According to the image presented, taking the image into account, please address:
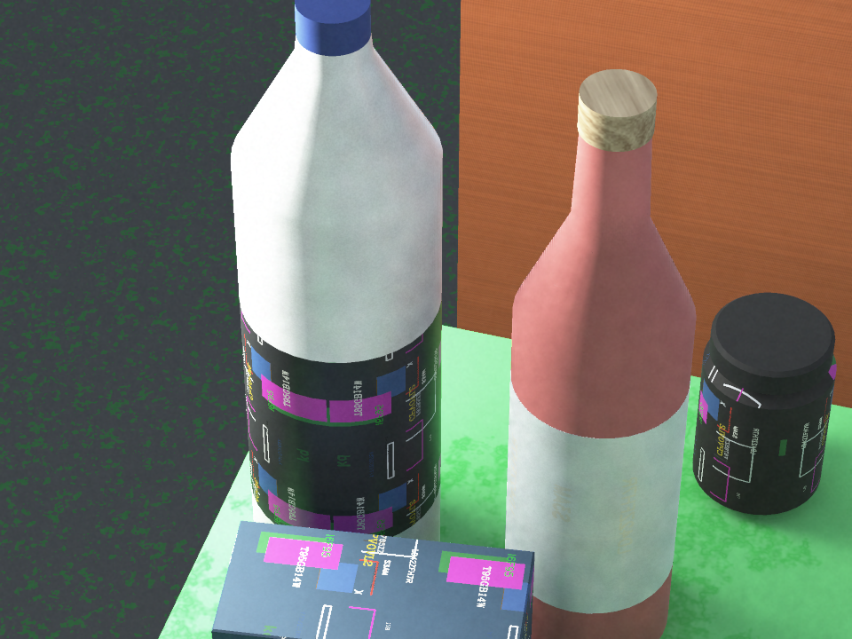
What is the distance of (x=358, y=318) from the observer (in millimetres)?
1111

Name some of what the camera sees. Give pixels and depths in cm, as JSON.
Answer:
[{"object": "bottle", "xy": [341, 287], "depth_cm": 109.8}]

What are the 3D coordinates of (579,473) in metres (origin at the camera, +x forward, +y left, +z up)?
(1.118, -0.064, -0.064)

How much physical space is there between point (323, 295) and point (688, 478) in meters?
0.269

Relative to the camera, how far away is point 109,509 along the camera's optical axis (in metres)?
2.412

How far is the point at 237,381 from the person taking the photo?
2534 mm

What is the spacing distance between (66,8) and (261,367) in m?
1.881

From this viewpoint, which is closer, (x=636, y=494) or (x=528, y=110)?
(x=636, y=494)

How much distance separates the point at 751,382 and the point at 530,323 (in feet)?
0.543

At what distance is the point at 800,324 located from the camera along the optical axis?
48.45 inches

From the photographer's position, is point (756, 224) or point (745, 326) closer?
point (745, 326)

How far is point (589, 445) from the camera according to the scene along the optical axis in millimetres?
1106

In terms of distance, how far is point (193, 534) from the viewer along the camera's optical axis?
2.390 metres

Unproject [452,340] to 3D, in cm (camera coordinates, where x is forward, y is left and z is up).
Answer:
(136.3, -1.3, -1.1)

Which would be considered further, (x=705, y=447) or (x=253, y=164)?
(x=705, y=447)

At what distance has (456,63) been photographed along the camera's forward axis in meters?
2.894

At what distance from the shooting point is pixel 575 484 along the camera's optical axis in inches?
44.20

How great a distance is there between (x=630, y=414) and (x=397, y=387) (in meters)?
0.111
